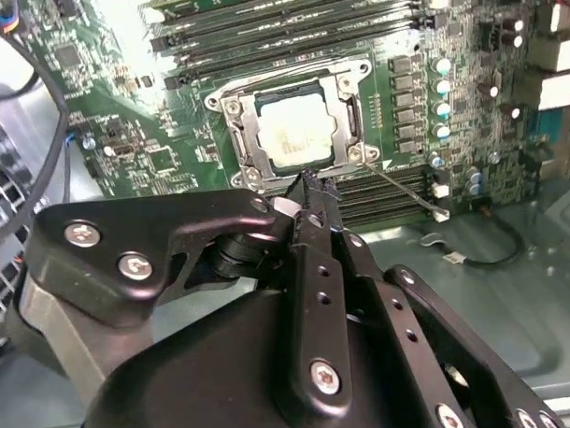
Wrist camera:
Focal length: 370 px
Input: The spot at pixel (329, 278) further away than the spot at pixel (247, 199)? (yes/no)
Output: No
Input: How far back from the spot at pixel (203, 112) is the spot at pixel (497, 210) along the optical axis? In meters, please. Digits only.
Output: 0.035
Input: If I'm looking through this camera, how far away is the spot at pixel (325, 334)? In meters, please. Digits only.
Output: 0.072
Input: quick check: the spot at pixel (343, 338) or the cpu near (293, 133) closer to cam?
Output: spot at pixel (343, 338)
